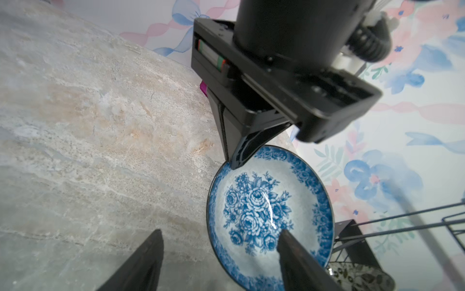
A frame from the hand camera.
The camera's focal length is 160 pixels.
What left/right and up/down correction puts the black-and-cream floral bowl @ (360, 279) dead ahead of the jaws? Answer in millimeters. A rough figure will do. Spell it out. Right two hundred fifteen millimetres, then down two hundred millimetres.
how far is the hand from the blue floral bowl @ (270, 214) at the finger tips
Answer in millimeters. A rough figure will do. Spell it out. Ninety-three millimetres.
How far to go forward till I'm level with the black-and-cream floral bowl @ (360, 279)? Answer in millimeters. A rough figure will do. Spell it out. Eighty millimetres.
